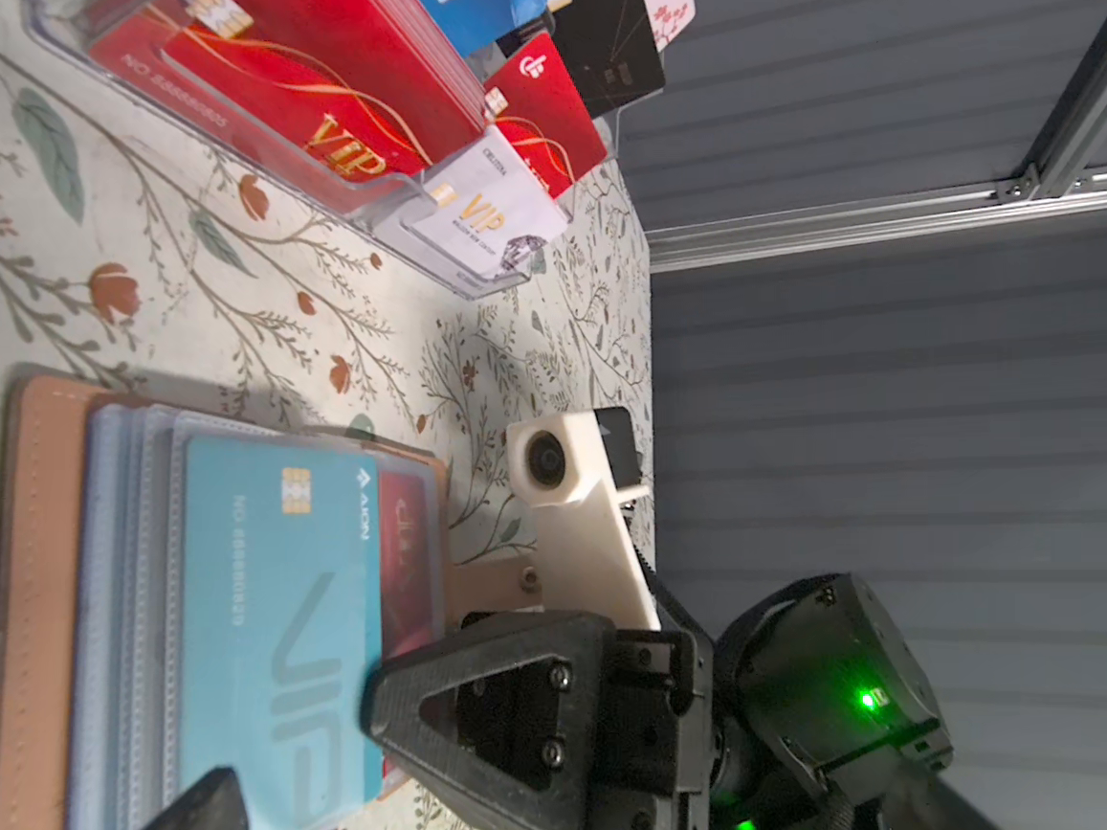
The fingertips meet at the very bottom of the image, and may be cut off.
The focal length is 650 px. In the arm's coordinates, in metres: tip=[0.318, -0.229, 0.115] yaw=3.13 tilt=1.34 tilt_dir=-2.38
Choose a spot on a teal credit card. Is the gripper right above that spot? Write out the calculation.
Teal credit card: at (277, 613)
Spot straight below the gripper: (103, 771)
Error right in the picture: about 0.032 m
Error up in the picture: about 0.027 m
Picture right, in the arm's axes = (cos(yaw), sin(yaw)) = (cos(3.13), sin(3.13)) = (-1.000, 0.012)
Picture up, in the arm's axes = (-sin(yaw), cos(yaw)) = (-0.012, -1.000)
Move = error right * picture right + error up * picture up = 0.032 * (-1.000, 0.012) + 0.027 * (-0.012, -1.000) = (-0.032, -0.027) m
Target = tip + move = (0.318, -0.229) + (-0.032, -0.027) = (0.286, -0.256) m
Length of the move = sqrt((-0.032)^2 + (-0.027)^2) = 0.042 m
Lined up (within 0.02 m)? 0.042 >= 0.02, so no
